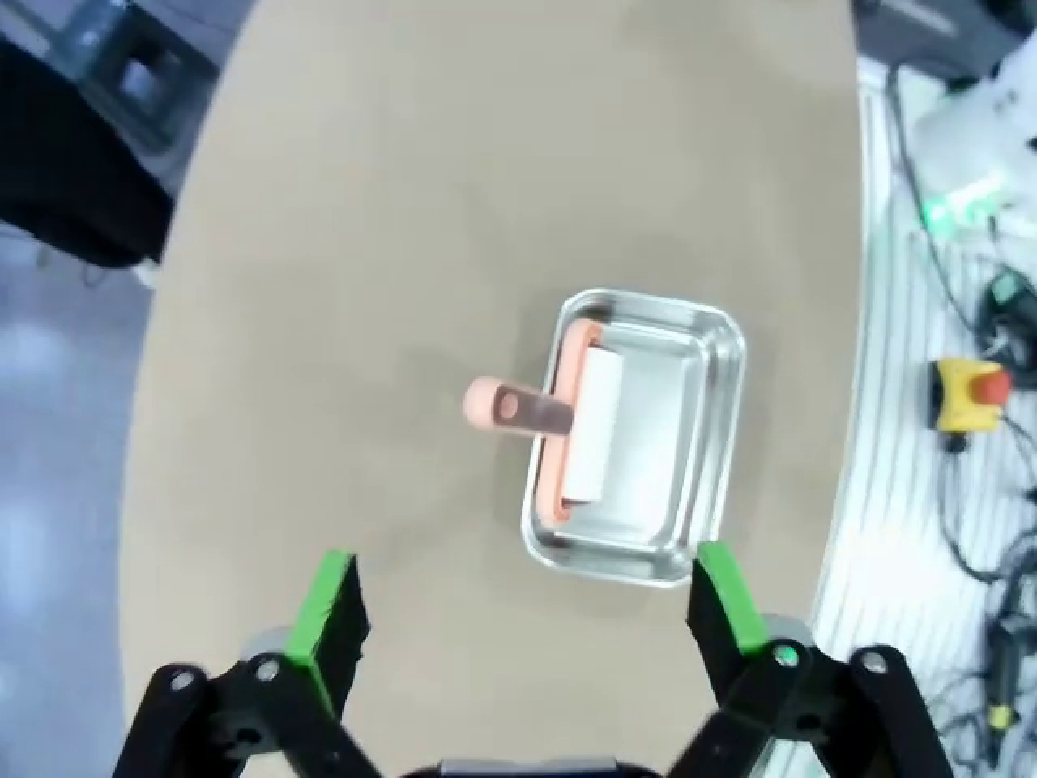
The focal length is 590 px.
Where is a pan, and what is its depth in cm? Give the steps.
Position in the image: (635, 438)
Opposite edges: (610, 578), (659, 297)
Size in the image = sqrt((659 - 610)**2 + (578 - 297)**2) = 285 px
Actual size ~ 18.6 cm
Distance from the camera = focal length * actual size / size in the image = 590 * 18.6 / 285 = 38.5 cm
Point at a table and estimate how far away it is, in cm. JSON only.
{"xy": [404, 179], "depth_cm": 44.2}
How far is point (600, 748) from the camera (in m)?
0.413
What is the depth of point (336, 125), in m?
0.447
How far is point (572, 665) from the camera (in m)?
0.418
